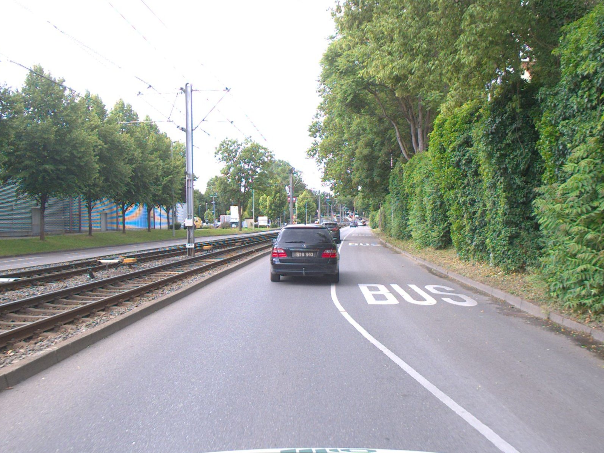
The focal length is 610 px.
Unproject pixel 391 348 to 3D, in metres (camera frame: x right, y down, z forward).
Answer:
(1.10, 1.42, 7.48)

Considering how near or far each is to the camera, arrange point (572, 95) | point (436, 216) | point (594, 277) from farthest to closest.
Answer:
point (436, 216), point (572, 95), point (594, 277)

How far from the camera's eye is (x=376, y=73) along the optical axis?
12420 mm

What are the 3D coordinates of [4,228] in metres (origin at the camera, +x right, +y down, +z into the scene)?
(-24.73, 0.18, 50.41)

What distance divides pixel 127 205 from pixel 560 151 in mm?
60501

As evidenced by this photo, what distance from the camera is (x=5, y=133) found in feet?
117

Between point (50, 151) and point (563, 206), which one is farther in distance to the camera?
point (50, 151)

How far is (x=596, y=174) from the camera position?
344 inches

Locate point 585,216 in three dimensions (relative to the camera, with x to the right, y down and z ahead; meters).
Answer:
(4.12, -0.14, 8.91)

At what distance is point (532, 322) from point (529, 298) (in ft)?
6.91

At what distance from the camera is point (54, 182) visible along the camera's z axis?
45.2 meters

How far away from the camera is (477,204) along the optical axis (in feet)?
59.5

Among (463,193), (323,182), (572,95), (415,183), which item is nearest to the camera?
(572,95)

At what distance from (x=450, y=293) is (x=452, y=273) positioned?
4771mm

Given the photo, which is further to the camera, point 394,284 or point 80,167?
point 80,167

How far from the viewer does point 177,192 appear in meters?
74.9

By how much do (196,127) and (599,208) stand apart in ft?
68.7

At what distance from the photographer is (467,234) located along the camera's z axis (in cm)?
1942

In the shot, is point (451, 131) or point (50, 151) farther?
point (50, 151)

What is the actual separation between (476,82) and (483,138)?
1390 millimetres

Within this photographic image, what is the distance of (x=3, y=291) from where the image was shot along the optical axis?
1387cm

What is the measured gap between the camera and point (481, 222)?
59.8ft

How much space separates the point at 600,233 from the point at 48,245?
42.8 m
